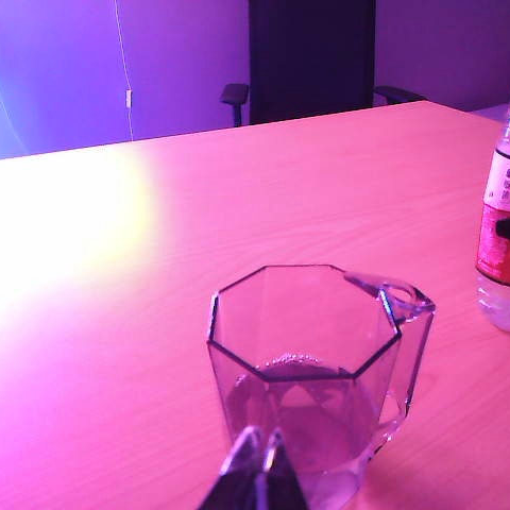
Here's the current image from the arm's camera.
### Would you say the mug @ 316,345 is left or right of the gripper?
I'm going with right.

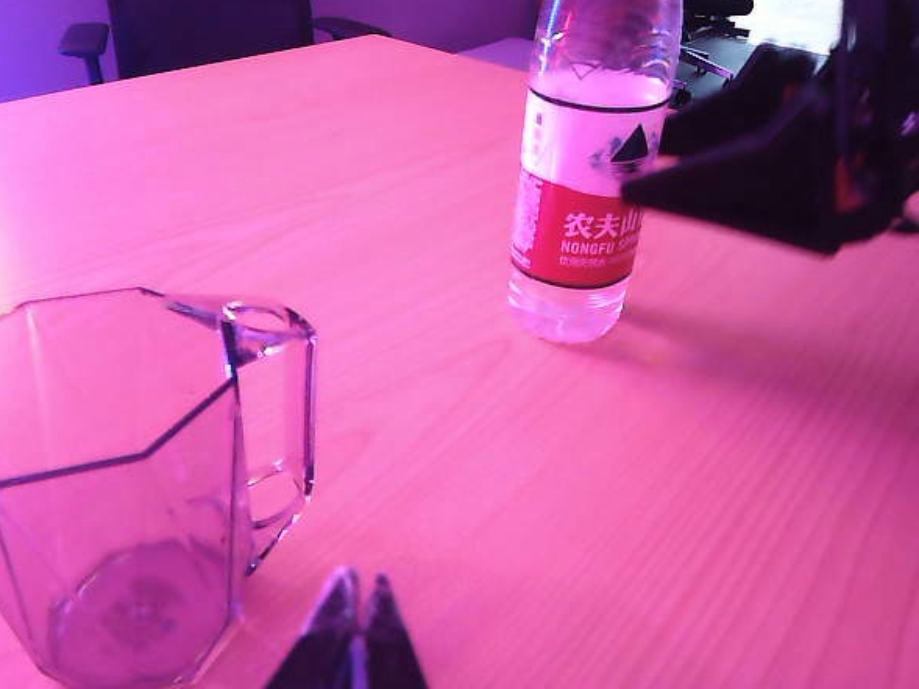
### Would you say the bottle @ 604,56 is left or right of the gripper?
I'm going with right.

